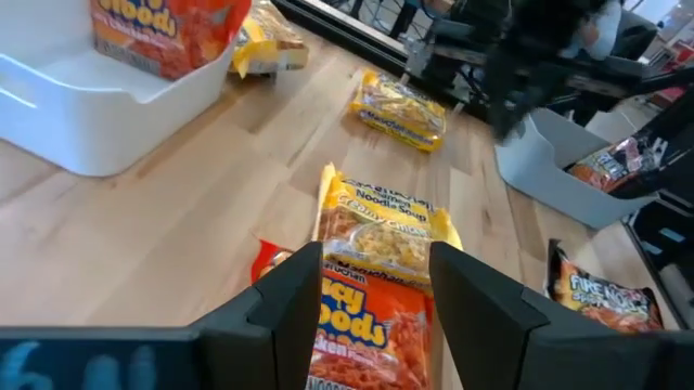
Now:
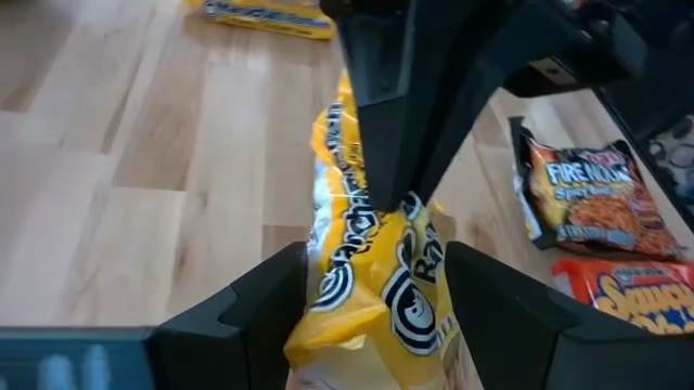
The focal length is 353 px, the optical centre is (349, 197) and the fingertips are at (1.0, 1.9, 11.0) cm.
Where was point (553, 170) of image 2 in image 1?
[575, 280]
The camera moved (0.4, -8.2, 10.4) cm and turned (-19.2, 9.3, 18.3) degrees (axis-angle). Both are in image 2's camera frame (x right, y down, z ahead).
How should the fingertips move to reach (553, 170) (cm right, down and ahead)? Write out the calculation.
In image 1: (575, 280)
Lens distortion: small
Corrected for the turn = (575, 280) rotated by (19.2, -9.3, -18.3) degrees = (499, 99)
Parallax in y = 99 - 170 = -71 px
Pixels from centre = 99 - 197 = -98 px
Depth = (focal length · move down - pixels from centre · move ahead) / parallax = (353 · (-8.2) - (-98) · 10.4) / (-71) = (-2894.6 - (-1019.2)) / (-71) = -1875.4 / (-71) = 26.4 cm
Right of the camera ≈ 15.5 cm
Down from the camera ≈ -2.1 cm
Offset = (right, down, depth) - fingertips = (15.5, -2.1, 26.4) - (1.0, 1.9, 11.0) = (14.5, -4.0, 15.4) cm
Between the fingers? no
